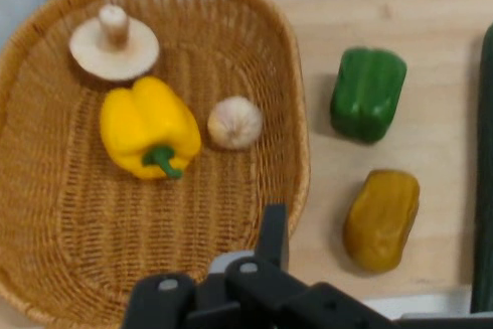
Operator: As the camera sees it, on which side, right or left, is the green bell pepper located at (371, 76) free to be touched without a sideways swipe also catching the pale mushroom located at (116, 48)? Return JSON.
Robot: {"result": "right"}
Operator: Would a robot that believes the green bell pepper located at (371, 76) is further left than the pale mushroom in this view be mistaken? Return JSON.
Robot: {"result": "yes"}
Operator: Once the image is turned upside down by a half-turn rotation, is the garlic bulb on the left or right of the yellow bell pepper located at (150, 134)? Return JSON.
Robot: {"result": "left"}
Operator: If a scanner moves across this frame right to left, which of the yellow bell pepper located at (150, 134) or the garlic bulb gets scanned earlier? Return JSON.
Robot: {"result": "the garlic bulb"}
